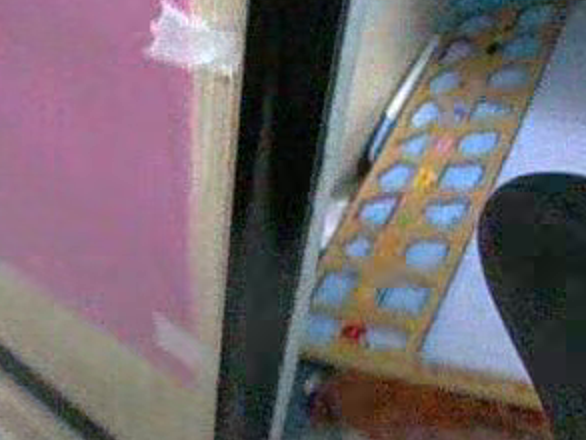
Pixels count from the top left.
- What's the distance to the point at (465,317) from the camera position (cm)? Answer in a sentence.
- The distance between the lens and the point at (465,317) is 52.5 cm.
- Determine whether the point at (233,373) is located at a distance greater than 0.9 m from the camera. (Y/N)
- N
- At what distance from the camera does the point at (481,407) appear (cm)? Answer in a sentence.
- The estimated depth of the point at (481,407) from the camera is 50.0 cm.
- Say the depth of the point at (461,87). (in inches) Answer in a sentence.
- The point at (461,87) is at a depth of 26.0 in.
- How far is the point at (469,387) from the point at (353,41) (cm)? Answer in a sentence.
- Measured point to point, the point at (469,387) and the point at (353,41) are 25.8 cm apart.
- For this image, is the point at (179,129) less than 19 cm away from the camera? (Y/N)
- N
